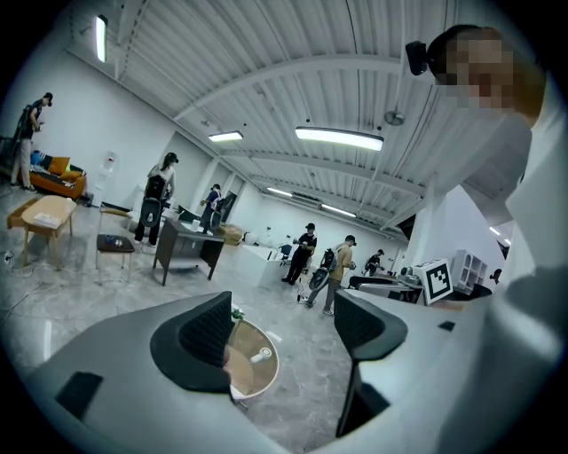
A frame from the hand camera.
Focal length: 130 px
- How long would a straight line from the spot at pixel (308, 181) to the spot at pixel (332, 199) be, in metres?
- 0.984 m
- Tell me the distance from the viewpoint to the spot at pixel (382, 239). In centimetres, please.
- 438.6 cm
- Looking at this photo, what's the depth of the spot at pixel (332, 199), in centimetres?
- 417.1 cm
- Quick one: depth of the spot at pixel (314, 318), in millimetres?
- 2033 mm
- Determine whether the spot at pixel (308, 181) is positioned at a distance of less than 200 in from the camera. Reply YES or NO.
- YES
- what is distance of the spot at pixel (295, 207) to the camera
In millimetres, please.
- 5116 mm
